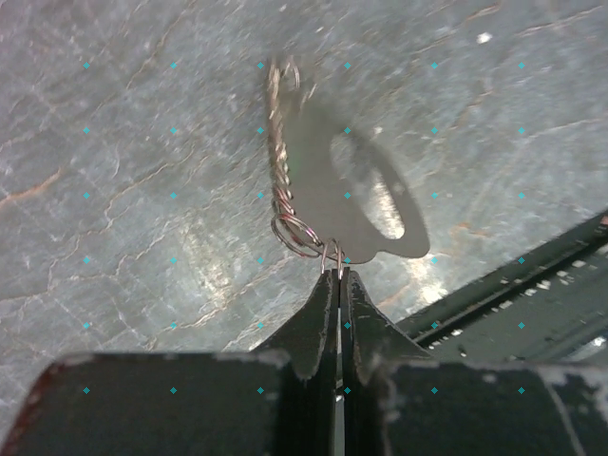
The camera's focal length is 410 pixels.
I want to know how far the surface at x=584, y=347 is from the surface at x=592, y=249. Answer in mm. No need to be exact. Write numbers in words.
Seventy-four millimetres
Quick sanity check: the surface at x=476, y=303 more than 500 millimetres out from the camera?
No
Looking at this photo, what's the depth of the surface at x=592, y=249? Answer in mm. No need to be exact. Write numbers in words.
Two hundred eighty-five millimetres
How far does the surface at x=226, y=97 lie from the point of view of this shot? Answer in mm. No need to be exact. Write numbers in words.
Two hundred sixty-one millimetres
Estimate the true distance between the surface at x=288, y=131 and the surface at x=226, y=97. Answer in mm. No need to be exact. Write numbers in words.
Forty-three millimetres
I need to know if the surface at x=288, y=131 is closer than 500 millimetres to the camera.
Yes
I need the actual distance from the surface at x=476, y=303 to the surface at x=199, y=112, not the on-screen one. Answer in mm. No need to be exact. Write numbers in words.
Two hundred twenty-seven millimetres
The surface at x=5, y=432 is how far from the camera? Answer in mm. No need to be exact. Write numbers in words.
Two hundred sixty-nine millimetres
